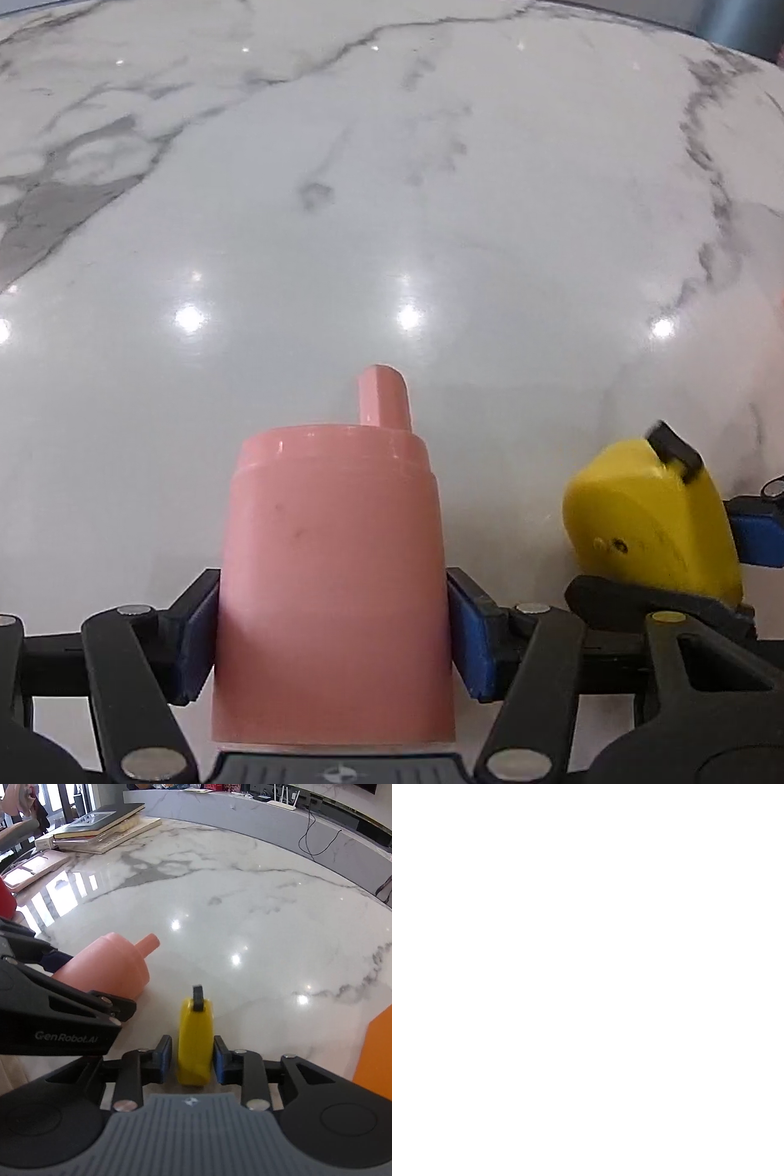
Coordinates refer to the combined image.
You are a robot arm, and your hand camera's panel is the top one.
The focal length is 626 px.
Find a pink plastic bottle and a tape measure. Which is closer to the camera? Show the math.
Pink plastic bottle: at (336, 588), depth ≈ 11.7 cm
Tape measure: at (645, 530), depth ≈ 13.9 cm
Comparison: 11.7 < 13.9
Closer: pink plastic bottle
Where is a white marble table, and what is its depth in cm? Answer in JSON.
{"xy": [336, 213], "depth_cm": 24.5}
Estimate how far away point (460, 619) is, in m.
0.122
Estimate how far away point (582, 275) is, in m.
0.235
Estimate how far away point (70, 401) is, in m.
0.199
